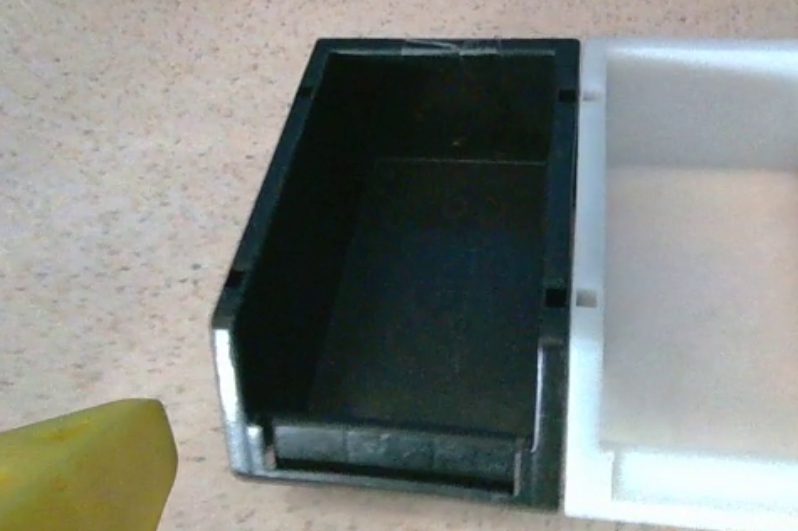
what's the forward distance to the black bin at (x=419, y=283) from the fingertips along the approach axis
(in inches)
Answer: Approximately 7.4 inches.
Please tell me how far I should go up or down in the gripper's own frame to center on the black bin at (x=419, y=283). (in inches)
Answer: Down 4.1 inches.
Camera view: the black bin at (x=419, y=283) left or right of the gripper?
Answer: Left.
